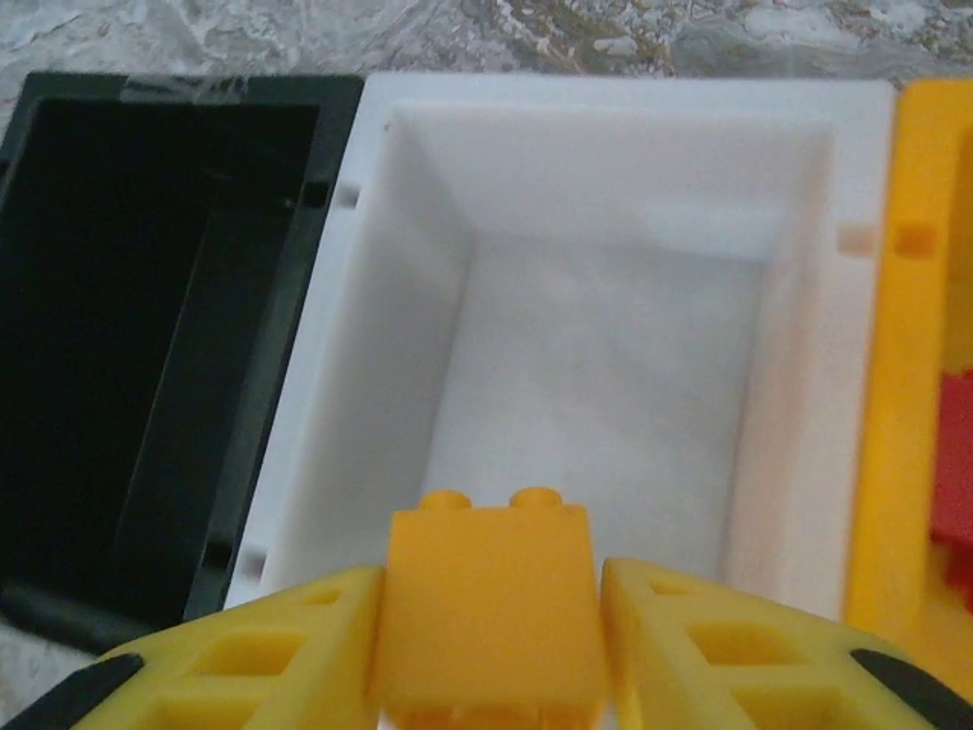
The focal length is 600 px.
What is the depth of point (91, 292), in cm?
20.8
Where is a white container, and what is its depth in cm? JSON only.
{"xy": [593, 288], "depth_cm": 20.4}
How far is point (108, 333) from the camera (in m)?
0.217
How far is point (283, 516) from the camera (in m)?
0.133
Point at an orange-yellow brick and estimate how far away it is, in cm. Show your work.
Pixel: (488, 619)
Edge pixels: (381, 609), (598, 607)
Span in pixels = √((598 - 381)² + (609 - 607)²) = 217 px
Actual span ≈ 3.0 cm
Depth = focal length × actual span / span in pixels = 600 × 3.0 / 217 = 8.3 cm
